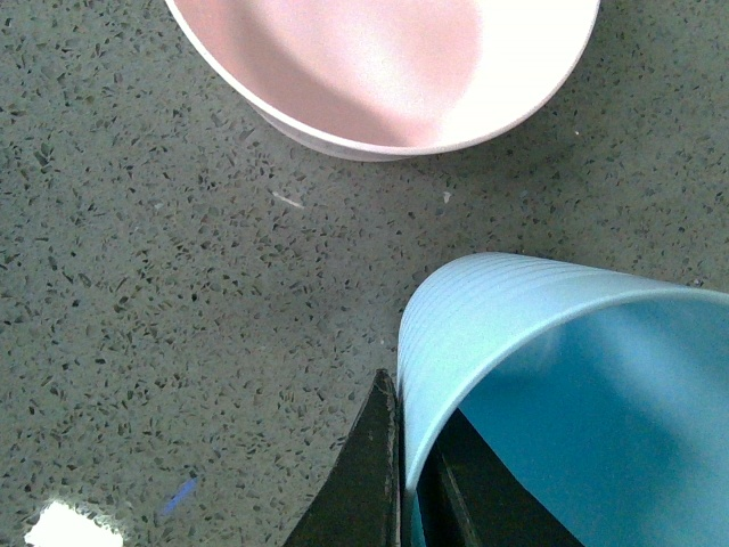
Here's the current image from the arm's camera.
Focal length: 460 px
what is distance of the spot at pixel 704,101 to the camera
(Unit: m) About 0.18 m from the camera.
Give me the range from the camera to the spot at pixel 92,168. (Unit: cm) Around 14 cm.
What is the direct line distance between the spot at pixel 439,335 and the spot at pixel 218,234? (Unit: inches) 3 in
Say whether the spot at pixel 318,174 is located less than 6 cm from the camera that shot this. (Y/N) N
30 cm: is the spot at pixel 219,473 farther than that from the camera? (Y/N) N
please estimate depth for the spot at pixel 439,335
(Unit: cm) Roughly 9 cm from the viewpoint.
